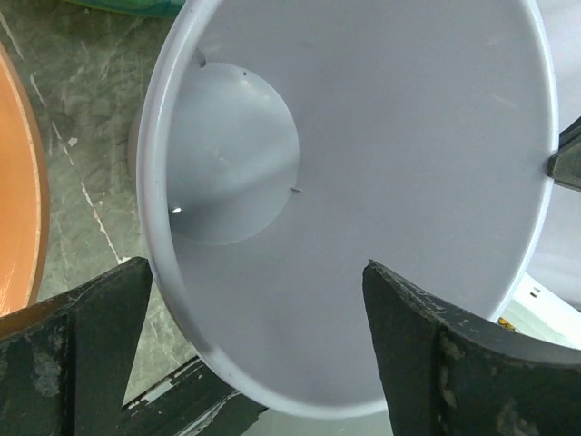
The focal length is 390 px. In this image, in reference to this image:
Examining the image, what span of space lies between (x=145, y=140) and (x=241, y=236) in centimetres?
17.0

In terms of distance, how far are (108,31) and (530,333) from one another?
22.57 inches

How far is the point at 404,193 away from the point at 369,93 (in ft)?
0.24

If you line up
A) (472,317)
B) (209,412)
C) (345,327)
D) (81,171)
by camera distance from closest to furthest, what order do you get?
(472,317), (345,327), (81,171), (209,412)

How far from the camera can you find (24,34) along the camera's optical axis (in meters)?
0.32

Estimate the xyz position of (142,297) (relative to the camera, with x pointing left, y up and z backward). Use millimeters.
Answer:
(53, -28, -136)

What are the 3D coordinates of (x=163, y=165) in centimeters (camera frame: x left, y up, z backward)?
(4.3, 1.8, -13.0)

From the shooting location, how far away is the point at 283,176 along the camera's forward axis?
309mm

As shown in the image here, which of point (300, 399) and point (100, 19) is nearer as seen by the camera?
point (300, 399)

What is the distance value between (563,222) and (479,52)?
0.60 metres

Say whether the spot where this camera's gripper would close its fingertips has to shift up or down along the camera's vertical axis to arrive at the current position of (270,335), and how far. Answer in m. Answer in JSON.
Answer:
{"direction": "down", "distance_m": 0.044}

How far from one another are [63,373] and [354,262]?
0.21 metres

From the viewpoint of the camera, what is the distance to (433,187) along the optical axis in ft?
0.90

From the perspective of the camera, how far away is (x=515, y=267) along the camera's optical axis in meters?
0.25

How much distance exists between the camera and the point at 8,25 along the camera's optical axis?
12.44 inches

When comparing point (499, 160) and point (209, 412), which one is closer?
point (499, 160)

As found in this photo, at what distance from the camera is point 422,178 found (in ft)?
0.91

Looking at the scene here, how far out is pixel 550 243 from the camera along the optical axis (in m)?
0.72

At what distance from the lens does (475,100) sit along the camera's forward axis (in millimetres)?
247

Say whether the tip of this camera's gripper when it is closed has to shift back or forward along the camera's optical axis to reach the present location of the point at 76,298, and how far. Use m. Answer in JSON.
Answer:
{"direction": "back", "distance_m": 0.052}

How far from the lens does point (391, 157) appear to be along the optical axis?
28.3 cm

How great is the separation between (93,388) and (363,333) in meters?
0.16

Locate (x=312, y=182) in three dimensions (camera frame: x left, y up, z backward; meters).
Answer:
(-0.017, 0.028, -0.310)

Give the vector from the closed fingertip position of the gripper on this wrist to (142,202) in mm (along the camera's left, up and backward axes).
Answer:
(37, 24, 18)

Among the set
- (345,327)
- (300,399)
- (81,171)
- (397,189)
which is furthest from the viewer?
(81,171)

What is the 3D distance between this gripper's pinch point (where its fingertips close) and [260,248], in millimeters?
138
